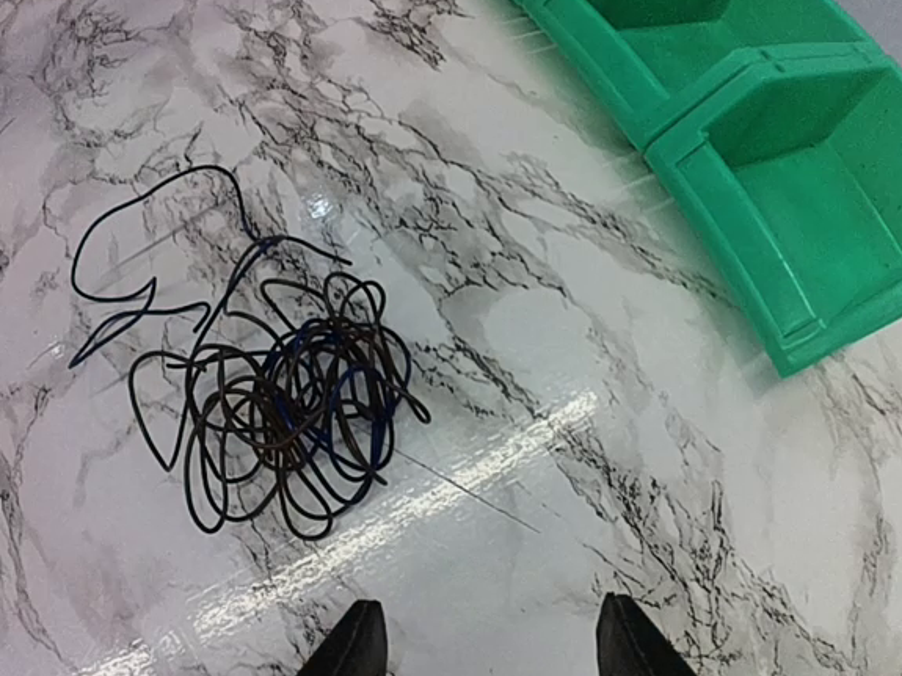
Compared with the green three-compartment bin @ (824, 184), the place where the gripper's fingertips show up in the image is lower.
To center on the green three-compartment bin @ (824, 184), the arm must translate right.
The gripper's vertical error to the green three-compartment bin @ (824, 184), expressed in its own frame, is 0.058m up.
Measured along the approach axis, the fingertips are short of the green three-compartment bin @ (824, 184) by 0.233m.
